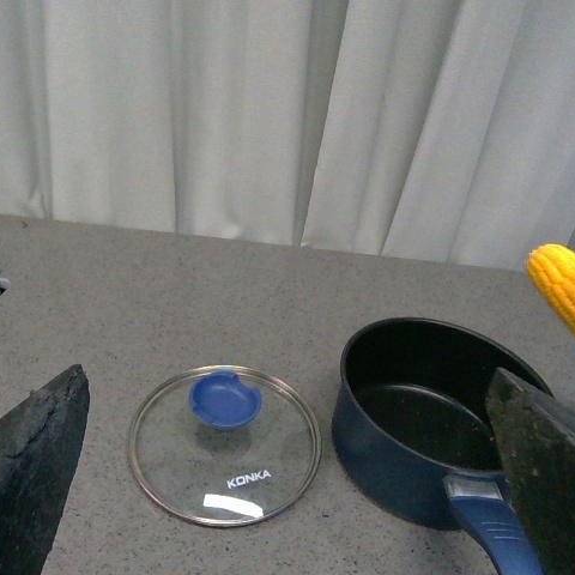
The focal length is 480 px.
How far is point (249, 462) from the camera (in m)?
0.408
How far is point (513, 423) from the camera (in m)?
0.090
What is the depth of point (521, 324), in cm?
61.3
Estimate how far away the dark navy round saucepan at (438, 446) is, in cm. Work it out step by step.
Actual size ≈ 17.6 cm
Endpoints: (435, 528), (444, 322)
Size in the image = sqrt((444 - 435)^2 + (528 - 322)^2) = 206 px
Distance = focal length * actual size / size in the image = 480 * 17.6 / 206 = 41.0 cm
